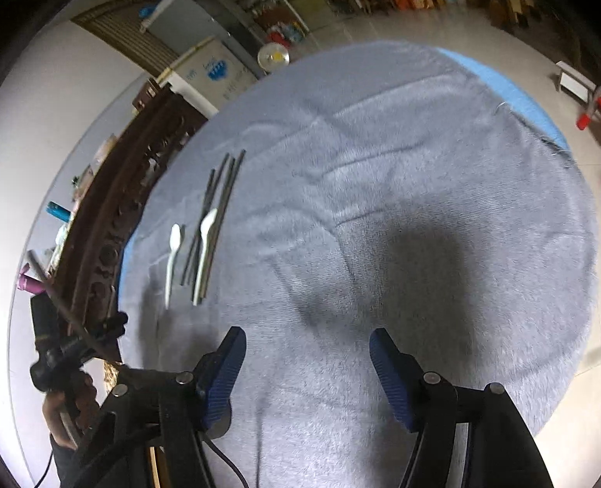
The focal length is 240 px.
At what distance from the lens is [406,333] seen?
0.459 feet

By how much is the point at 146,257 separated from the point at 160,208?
0.12 metres

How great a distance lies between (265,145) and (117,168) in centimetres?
51.7

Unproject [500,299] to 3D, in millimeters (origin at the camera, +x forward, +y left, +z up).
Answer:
(112, -133, -33)

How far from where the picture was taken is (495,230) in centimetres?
13.0

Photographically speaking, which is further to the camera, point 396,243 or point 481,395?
point 396,243

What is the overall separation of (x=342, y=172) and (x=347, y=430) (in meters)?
0.23

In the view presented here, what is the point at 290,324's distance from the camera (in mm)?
188

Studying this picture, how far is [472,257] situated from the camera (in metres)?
0.14

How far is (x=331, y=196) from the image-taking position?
0.22 meters

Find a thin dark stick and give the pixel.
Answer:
(73, 323)

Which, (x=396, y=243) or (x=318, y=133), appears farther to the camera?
(x=318, y=133)

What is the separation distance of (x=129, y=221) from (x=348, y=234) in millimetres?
633

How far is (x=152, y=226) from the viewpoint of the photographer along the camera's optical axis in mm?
457

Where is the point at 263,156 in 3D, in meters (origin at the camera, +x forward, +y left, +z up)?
(0.317, 0.052, 0.125)

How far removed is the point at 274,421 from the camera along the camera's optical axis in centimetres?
15.6

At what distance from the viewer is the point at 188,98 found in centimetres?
132.7

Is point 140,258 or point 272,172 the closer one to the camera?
point 272,172
